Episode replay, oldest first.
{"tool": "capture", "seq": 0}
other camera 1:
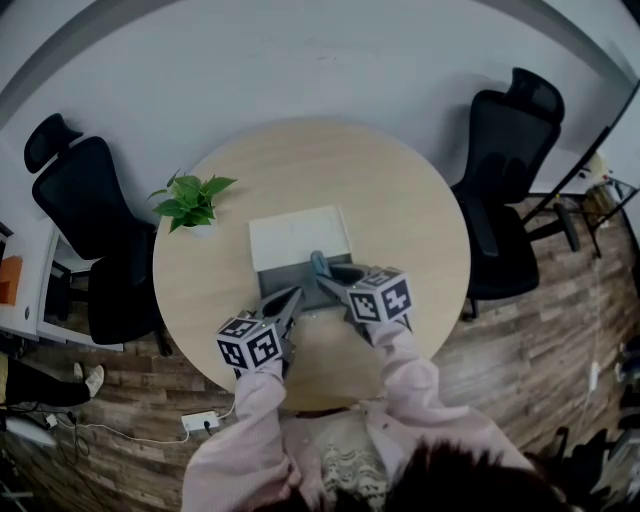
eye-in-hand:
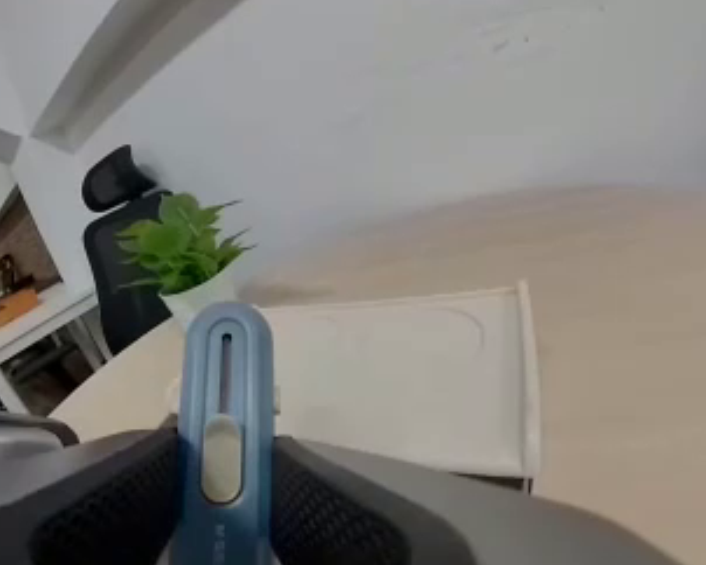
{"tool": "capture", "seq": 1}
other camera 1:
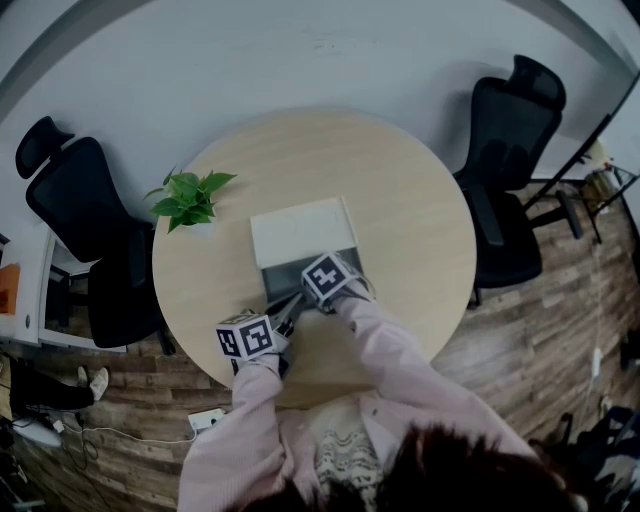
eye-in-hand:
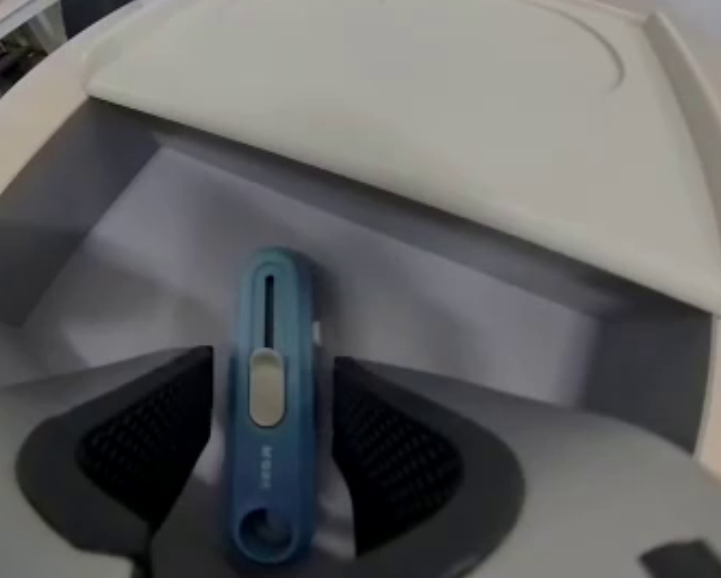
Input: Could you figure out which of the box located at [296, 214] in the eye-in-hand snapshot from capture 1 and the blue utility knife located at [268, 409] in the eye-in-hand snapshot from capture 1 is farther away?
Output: the box
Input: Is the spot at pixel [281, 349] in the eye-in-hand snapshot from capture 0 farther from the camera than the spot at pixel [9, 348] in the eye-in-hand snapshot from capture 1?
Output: yes
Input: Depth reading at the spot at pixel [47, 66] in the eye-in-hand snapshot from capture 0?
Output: 74.4 cm
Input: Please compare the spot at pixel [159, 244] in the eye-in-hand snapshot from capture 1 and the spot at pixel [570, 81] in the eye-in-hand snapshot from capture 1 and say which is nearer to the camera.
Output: the spot at pixel [570, 81] in the eye-in-hand snapshot from capture 1
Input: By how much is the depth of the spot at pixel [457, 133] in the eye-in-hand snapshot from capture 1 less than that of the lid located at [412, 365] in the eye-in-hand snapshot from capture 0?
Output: 14.2 cm
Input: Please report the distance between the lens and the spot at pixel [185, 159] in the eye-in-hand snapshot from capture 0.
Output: 92.9 cm
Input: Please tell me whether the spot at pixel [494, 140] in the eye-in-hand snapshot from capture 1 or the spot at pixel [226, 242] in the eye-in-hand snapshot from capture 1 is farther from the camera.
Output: the spot at pixel [226, 242] in the eye-in-hand snapshot from capture 1
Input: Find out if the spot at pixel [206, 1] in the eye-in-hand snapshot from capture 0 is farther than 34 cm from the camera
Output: yes
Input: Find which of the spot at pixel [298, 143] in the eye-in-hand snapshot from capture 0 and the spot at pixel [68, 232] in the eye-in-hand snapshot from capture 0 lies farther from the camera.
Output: the spot at pixel [68, 232] in the eye-in-hand snapshot from capture 0
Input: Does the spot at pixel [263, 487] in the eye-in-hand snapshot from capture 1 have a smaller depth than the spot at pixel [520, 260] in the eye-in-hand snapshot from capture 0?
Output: yes
